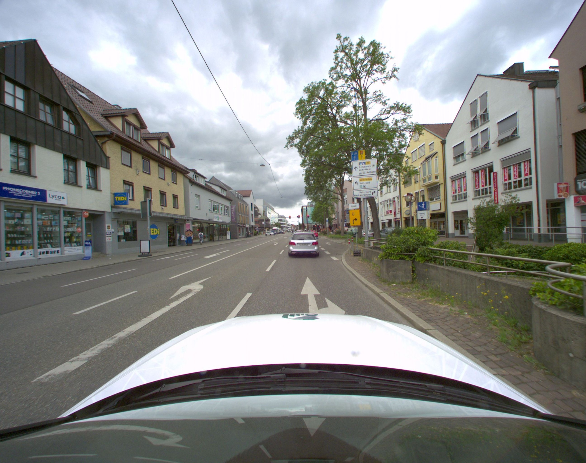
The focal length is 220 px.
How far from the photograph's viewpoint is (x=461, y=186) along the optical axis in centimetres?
2436

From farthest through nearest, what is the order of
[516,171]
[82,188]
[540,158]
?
1. [516,171]
2. [540,158]
3. [82,188]

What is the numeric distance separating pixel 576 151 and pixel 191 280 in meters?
20.5

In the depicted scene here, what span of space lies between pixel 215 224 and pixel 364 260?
35074 mm

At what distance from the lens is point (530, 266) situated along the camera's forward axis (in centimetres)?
1202

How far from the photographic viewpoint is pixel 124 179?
57.1ft

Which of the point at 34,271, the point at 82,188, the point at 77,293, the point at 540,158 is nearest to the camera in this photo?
the point at 77,293

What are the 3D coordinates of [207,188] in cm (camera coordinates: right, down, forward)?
(-1315, -602, 3221)

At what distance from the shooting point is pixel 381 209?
45915 millimetres

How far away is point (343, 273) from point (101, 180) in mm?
17711

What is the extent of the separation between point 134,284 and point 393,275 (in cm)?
761

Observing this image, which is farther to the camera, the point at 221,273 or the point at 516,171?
the point at 516,171

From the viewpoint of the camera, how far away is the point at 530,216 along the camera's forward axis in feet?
64.9

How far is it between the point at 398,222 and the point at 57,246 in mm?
47263

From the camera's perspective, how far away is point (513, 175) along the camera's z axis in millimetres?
18358

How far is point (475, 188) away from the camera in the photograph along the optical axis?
73.4 ft

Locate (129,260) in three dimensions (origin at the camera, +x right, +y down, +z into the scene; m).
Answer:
(-10.08, 1.82, 13.21)

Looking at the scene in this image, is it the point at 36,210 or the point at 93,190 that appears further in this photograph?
the point at 93,190

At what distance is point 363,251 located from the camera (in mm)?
10428

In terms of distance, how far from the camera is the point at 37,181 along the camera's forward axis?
1144cm

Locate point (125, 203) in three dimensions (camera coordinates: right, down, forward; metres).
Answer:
(-12.69, -1.96, 16.23)

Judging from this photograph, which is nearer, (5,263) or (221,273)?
(221,273)

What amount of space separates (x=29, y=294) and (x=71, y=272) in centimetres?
470
